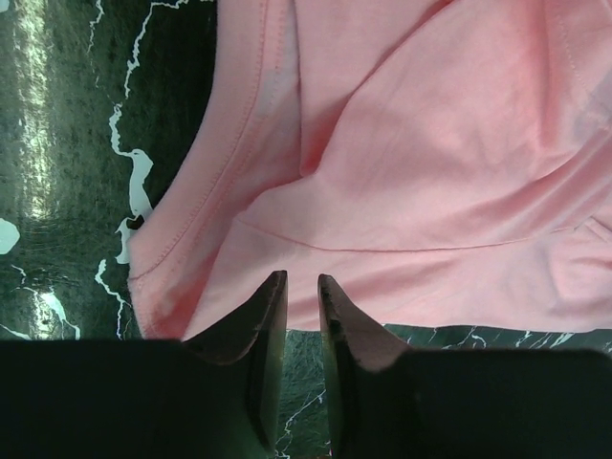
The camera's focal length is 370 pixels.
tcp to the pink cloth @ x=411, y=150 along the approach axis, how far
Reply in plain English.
Counting only the direction the gripper points, the pink cloth @ x=411, y=150 is ahead of the jaw tips by 2.0 in.
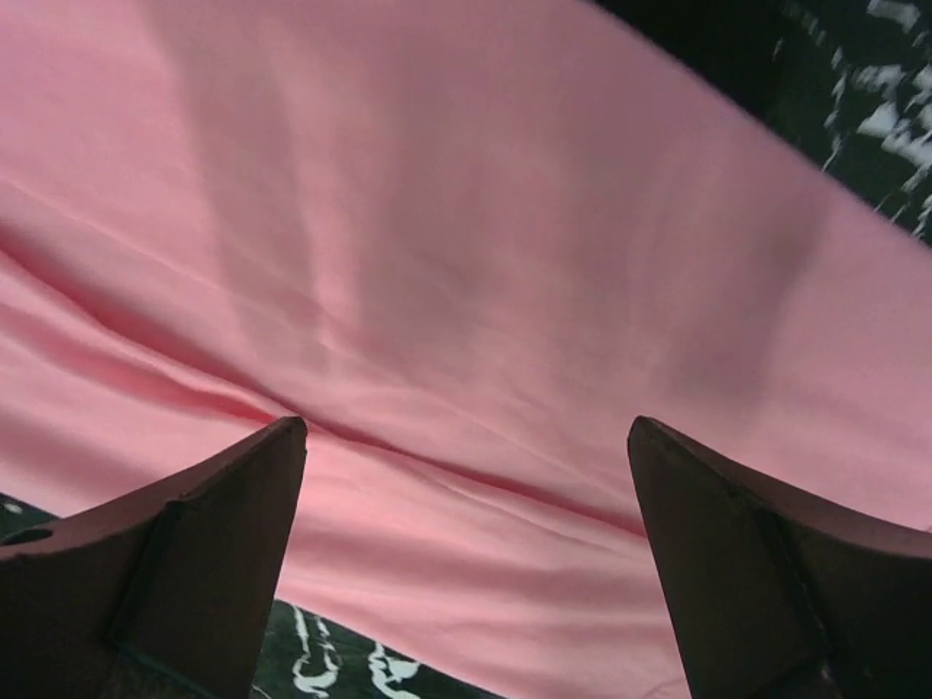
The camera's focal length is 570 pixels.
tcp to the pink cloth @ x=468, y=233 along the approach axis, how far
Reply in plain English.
Counting only the direction the gripper points, the pink cloth @ x=468, y=233 is ahead of the jaw tips by 1.3 in.
